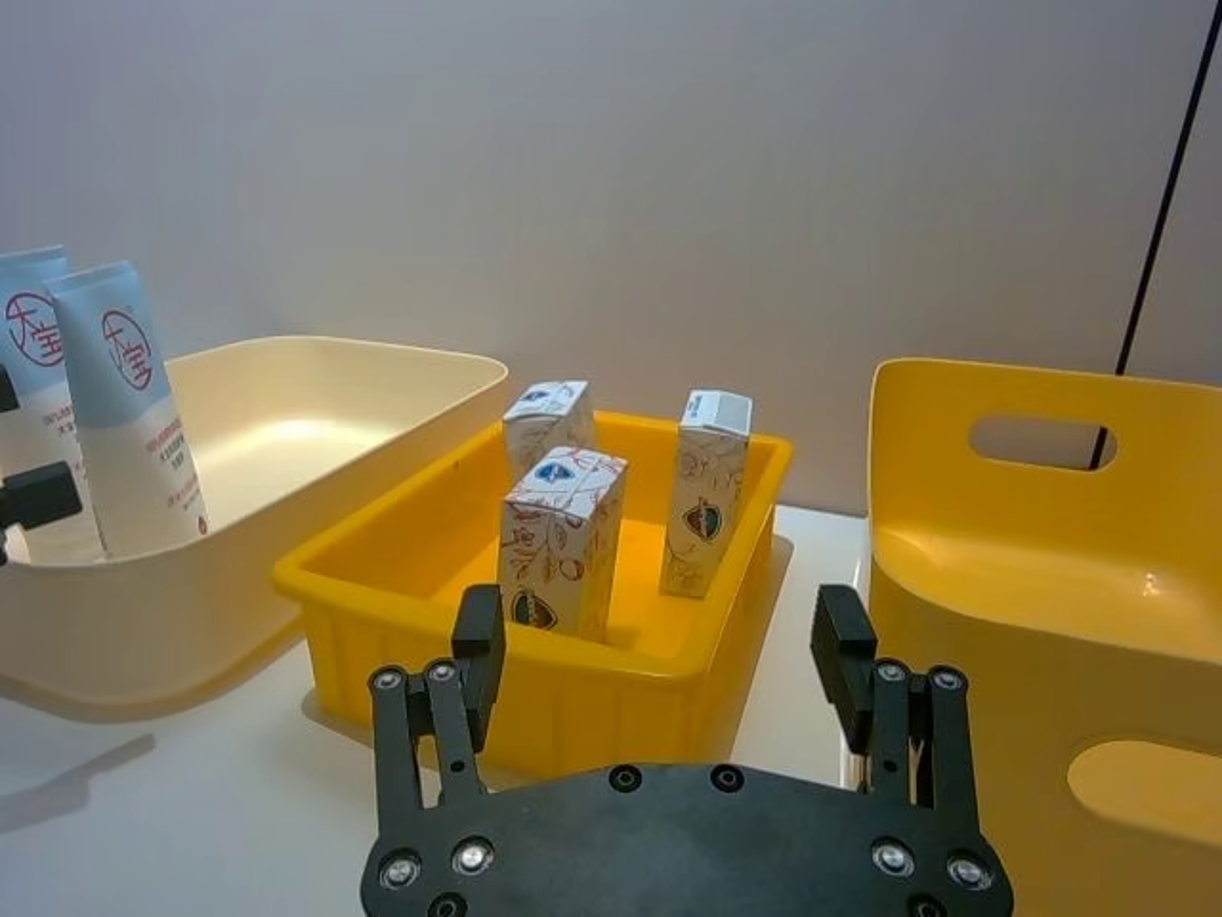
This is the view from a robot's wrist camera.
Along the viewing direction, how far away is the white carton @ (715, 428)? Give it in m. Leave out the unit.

0.371

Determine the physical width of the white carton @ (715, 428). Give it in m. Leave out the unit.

0.033

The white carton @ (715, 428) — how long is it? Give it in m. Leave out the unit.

0.111

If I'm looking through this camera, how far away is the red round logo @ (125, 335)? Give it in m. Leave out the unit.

0.354

